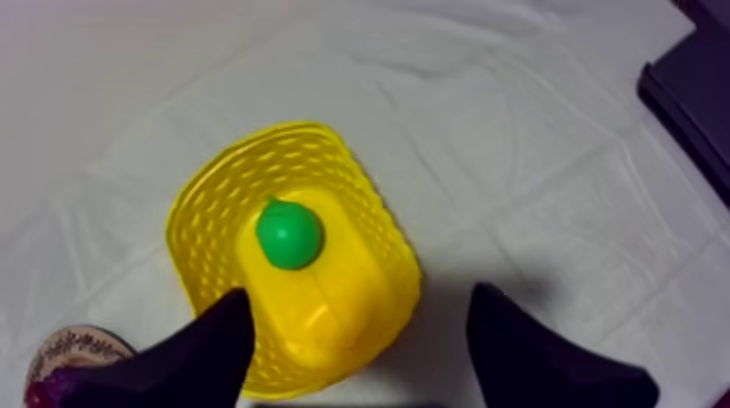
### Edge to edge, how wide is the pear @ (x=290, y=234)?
Approximately 6.7 cm.

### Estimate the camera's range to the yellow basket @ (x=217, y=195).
The depth is 38.5 cm.

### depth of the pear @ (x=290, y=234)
That's 38.8 cm.

